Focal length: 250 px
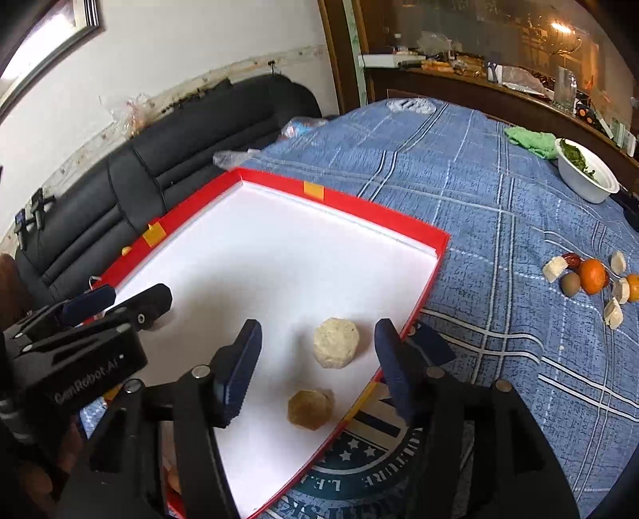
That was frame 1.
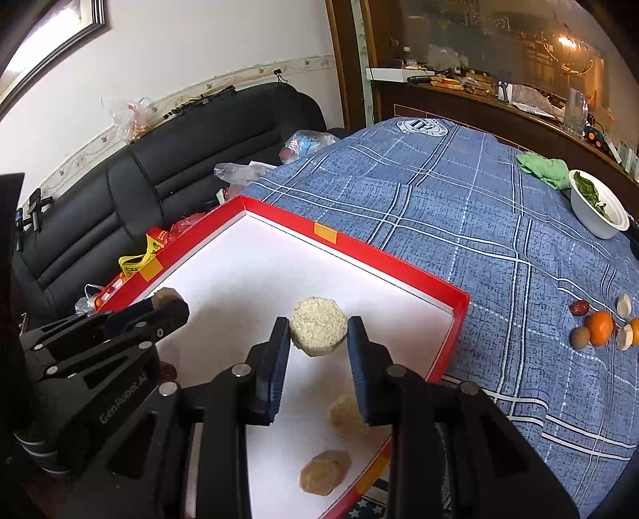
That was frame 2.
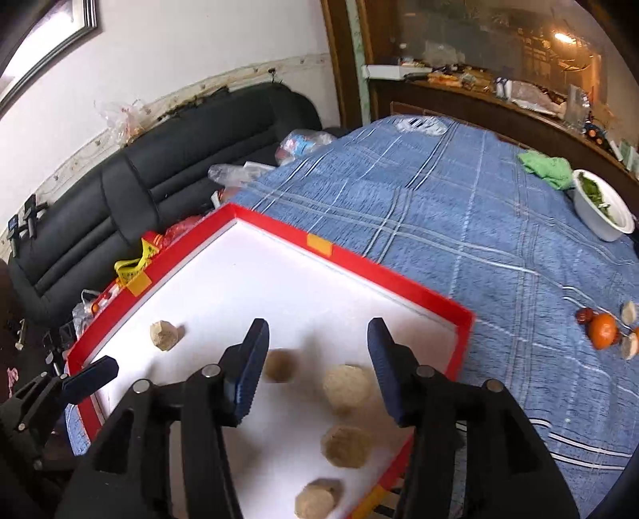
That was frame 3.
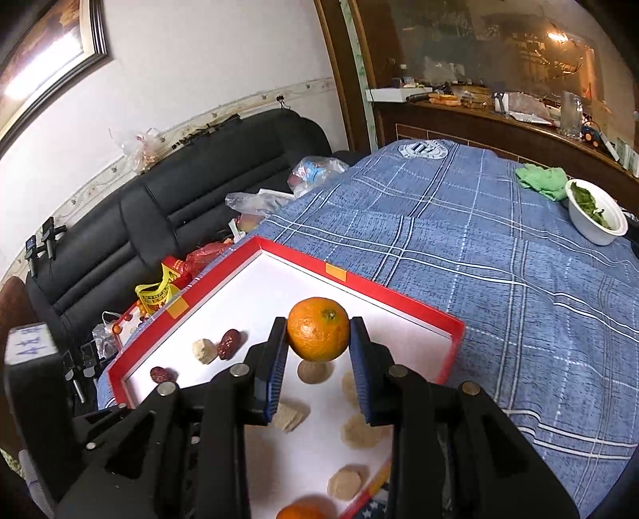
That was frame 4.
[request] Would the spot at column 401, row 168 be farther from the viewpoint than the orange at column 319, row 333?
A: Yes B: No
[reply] A
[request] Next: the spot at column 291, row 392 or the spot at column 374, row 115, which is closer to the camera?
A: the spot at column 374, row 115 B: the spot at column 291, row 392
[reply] B
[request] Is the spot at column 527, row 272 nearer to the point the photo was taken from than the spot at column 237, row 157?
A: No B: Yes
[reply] B
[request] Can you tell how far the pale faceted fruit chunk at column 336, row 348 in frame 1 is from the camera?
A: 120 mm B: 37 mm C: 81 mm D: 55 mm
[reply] A
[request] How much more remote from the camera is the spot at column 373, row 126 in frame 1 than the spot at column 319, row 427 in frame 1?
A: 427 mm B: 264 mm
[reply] B
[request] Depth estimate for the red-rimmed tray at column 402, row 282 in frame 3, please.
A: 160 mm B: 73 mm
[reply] A
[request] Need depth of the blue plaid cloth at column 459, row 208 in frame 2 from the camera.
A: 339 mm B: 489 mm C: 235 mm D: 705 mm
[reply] C
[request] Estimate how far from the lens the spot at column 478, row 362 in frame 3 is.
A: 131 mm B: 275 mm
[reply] A
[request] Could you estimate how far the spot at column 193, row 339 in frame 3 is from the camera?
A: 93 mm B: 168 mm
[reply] B
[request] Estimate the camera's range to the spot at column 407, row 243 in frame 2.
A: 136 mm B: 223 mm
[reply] B
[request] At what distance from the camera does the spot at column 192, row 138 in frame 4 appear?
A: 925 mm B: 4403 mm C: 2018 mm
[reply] A
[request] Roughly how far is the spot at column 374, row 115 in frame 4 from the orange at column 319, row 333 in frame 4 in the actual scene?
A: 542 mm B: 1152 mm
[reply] B
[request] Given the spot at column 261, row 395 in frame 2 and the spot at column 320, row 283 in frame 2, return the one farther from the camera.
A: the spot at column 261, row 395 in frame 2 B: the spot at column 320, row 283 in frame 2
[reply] B
